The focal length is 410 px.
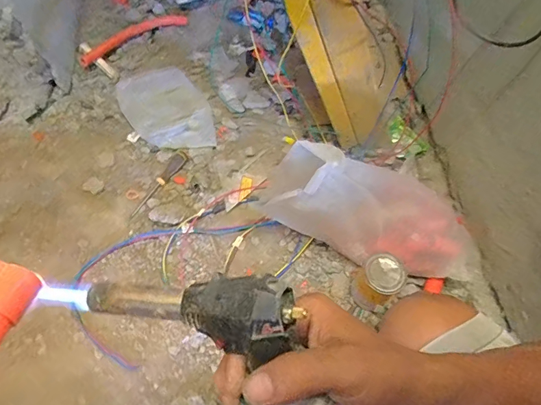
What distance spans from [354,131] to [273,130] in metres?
0.218

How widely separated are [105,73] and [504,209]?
108.0 cm

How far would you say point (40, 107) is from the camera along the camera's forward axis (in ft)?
3.567

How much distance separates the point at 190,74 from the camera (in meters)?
1.227

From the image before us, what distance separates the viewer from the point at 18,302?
28.6cm

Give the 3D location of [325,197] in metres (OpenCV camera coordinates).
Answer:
(0.097, -0.009, 0.717)

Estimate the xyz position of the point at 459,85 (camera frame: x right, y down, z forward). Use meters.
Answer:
(0.379, -0.236, 0.822)

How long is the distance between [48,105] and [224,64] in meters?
0.500

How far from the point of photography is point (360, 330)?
0.895 ft

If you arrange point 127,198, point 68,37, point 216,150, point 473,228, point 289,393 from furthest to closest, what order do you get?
point 68,37
point 216,150
point 127,198
point 473,228
point 289,393

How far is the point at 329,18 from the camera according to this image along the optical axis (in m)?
0.765

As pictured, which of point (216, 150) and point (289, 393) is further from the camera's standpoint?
point (216, 150)

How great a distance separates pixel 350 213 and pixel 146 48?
2.929 ft

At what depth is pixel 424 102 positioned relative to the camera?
103.9 cm

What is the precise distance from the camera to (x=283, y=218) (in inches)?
33.01

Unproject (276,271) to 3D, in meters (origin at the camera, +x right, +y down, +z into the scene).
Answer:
(0.013, 0.150, 0.891)

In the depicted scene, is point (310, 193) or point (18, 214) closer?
point (310, 193)

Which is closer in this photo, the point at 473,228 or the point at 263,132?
the point at 473,228

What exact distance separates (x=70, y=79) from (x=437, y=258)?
3.368ft

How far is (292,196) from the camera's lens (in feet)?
2.350

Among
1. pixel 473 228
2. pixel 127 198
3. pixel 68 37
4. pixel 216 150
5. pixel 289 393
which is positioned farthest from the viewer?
pixel 68 37

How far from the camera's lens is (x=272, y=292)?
23.7 centimetres

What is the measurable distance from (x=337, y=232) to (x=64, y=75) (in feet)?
2.747
